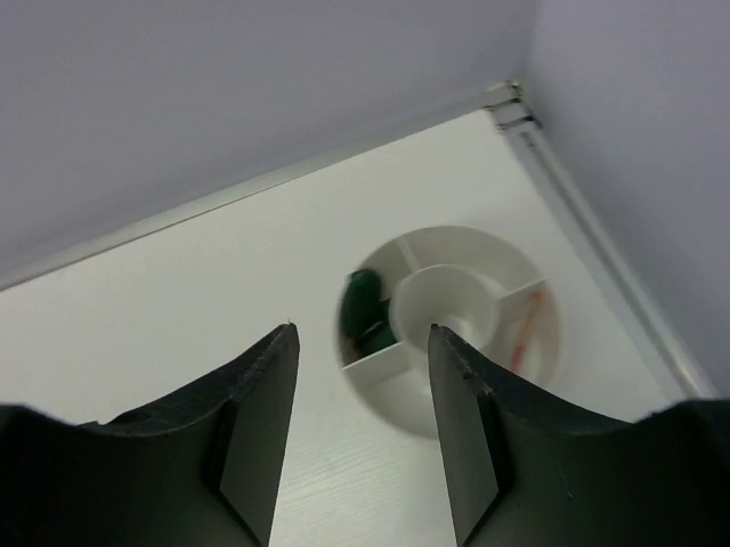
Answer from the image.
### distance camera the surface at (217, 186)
approx. 50.0 cm

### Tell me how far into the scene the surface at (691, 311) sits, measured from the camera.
approx. 36.7 cm

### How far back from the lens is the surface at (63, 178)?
approx. 43.7 cm

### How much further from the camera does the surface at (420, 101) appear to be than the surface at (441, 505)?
approx. 16.1 cm

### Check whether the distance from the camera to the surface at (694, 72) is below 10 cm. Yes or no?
no

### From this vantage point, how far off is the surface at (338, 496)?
approx. 34.3 cm

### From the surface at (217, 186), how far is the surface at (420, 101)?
approx. 24.2 cm

